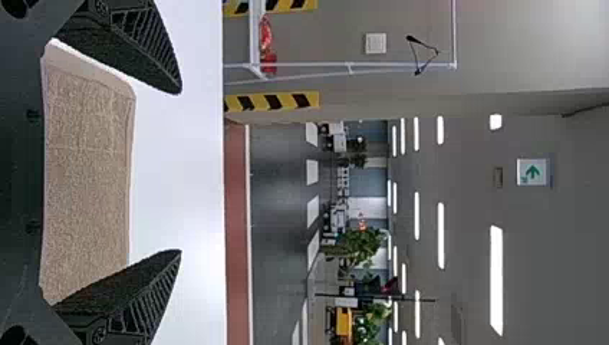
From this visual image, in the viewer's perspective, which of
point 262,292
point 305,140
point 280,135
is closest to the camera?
point 262,292

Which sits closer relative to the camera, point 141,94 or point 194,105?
point 141,94

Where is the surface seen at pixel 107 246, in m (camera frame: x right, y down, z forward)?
(-0.177, 0.068, 0.276)

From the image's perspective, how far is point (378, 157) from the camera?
10.955 metres

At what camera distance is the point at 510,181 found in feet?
11.078

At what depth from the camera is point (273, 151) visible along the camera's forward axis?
4131 millimetres

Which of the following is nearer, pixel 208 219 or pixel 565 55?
pixel 208 219

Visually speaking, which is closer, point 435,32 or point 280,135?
point 435,32

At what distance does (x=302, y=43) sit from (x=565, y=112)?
2.085m

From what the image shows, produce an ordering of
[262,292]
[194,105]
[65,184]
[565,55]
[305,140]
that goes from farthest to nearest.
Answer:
[305,140]
[262,292]
[565,55]
[194,105]
[65,184]

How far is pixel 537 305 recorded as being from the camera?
9.435ft

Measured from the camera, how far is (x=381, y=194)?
429.88 inches

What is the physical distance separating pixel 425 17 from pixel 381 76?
0.431 meters

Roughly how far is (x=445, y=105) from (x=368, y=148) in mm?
8958

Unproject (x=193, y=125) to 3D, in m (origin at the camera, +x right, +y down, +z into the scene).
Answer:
(-0.154, -0.063, 0.430)

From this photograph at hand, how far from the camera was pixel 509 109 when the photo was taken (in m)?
2.288

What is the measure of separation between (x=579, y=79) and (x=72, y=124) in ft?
7.710

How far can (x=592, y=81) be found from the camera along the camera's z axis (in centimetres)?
173.6

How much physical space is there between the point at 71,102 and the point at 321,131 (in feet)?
28.936

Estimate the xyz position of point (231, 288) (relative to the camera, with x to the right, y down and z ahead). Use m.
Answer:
(-0.669, 1.078, 2.855)

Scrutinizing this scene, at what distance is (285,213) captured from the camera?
474.0 centimetres

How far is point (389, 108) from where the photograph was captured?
223.0cm

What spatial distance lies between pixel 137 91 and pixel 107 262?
171 mm
